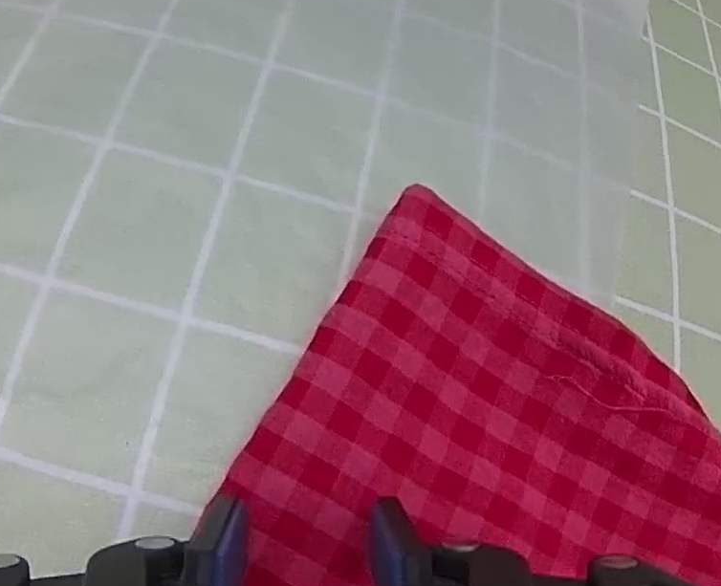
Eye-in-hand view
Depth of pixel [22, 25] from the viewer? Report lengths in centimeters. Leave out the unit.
20
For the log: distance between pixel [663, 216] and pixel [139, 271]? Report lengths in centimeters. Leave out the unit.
18
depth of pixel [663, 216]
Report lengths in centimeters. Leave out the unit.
24
